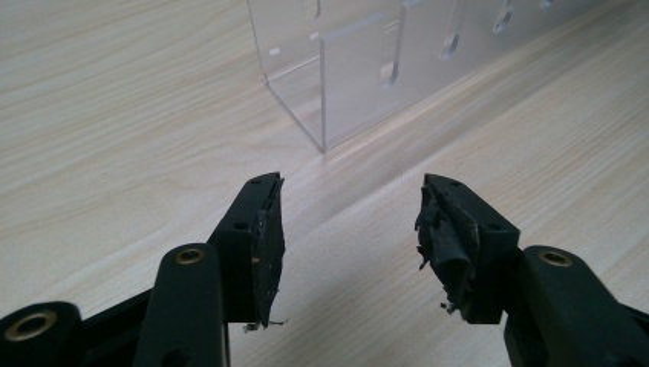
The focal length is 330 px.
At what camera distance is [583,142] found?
17.5 cm

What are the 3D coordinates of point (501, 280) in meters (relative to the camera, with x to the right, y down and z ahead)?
(0.041, 0.022, 0.075)

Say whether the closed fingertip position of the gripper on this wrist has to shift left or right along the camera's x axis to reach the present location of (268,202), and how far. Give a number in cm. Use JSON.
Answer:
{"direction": "left", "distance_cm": 2.5}

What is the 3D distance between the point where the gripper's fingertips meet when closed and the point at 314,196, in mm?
52

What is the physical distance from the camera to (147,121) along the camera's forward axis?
7.43 inches

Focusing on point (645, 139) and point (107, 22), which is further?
point (107, 22)

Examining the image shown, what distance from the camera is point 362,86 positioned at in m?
0.151

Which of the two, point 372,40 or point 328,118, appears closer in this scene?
point 372,40

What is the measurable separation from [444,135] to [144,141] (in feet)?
0.540

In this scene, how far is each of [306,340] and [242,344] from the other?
0.025 meters

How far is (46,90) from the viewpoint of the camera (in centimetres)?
20.3

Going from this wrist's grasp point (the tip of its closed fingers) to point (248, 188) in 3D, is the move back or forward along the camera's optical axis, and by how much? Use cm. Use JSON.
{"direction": "back", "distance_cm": 1.9}

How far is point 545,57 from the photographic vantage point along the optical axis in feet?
0.689

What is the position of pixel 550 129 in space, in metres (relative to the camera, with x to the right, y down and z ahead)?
(0.125, -0.030, 0.181)

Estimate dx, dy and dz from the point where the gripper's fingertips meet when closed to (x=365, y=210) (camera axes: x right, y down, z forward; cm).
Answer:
(0.9, 0.6, 4.5)

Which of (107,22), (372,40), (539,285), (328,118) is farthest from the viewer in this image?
(107,22)

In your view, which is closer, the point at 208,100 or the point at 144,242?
the point at 144,242

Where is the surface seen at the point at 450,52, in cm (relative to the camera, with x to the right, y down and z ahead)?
(6.7, -6.8, 17.2)

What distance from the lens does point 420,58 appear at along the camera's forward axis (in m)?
0.160

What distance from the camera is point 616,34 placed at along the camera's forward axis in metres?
0.221

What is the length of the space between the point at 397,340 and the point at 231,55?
0.632ft

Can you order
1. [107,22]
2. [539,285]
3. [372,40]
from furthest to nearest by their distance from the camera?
[107,22] > [372,40] > [539,285]

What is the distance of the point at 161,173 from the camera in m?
0.170

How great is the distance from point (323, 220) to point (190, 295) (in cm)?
10.0

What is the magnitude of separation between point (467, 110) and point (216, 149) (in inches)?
5.61

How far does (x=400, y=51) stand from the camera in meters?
0.146

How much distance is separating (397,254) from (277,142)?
8.5cm
